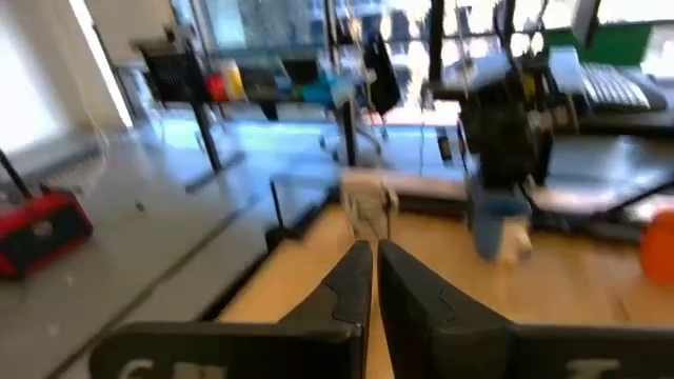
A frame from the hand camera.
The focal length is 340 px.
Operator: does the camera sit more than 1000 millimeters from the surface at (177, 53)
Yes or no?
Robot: yes
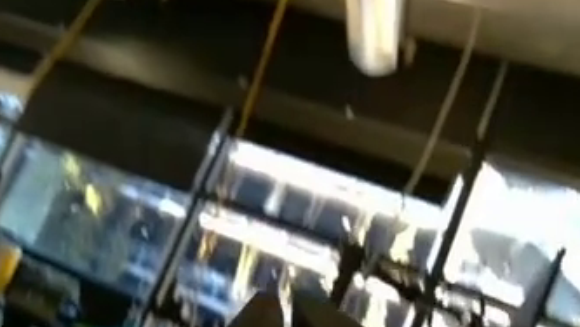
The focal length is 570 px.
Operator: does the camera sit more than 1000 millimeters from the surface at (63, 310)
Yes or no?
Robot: yes
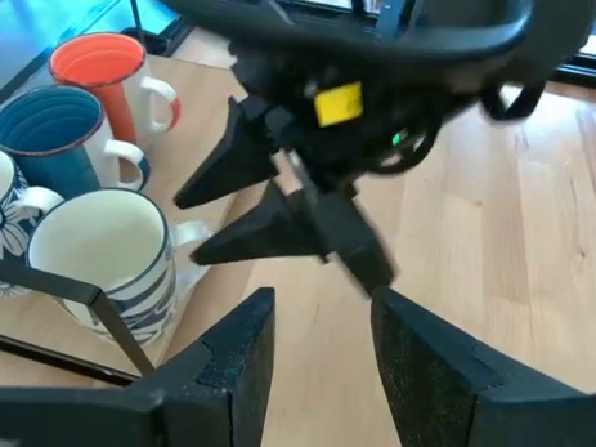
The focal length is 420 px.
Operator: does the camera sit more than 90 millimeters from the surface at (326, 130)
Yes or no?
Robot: yes
